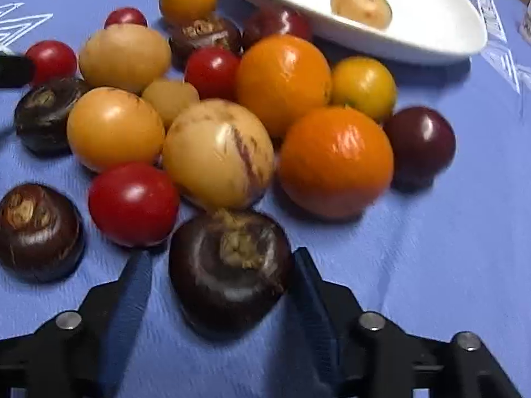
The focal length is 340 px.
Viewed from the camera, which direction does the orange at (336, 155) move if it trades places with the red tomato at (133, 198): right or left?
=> Left
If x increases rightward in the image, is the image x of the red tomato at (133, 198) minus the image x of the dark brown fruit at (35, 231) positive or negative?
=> Positive
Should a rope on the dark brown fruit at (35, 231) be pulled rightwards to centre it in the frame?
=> Yes
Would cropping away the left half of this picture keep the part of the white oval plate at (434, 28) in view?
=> Yes
